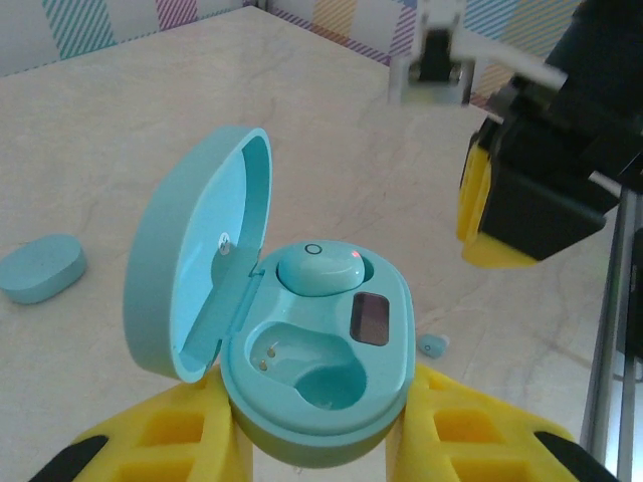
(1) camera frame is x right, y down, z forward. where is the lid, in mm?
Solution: (-25, 1, 83)
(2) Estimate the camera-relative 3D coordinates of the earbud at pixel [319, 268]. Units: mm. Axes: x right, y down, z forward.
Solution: (1, 6, 92)
